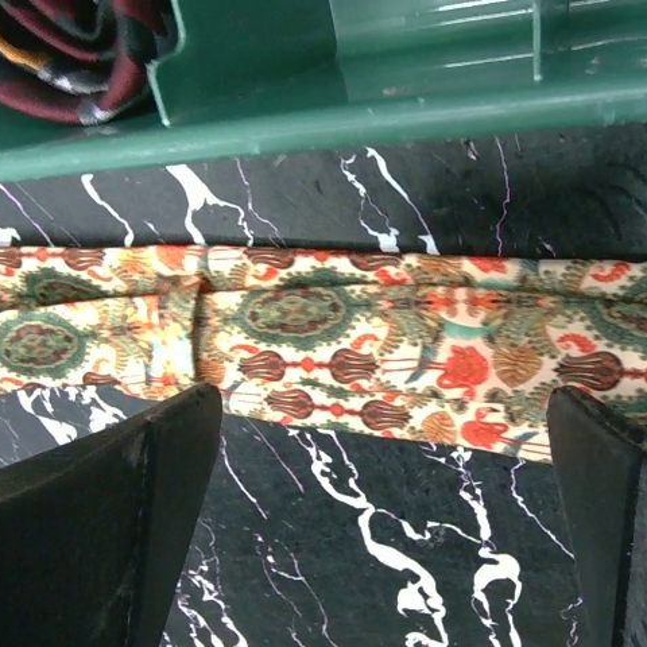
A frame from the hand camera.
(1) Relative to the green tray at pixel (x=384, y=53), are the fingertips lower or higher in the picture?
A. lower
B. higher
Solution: A.
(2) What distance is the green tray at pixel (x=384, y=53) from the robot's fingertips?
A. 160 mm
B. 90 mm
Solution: B.
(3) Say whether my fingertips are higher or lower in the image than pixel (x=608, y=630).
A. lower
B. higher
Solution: B.
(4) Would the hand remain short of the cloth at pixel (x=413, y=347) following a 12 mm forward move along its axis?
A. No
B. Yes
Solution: B.
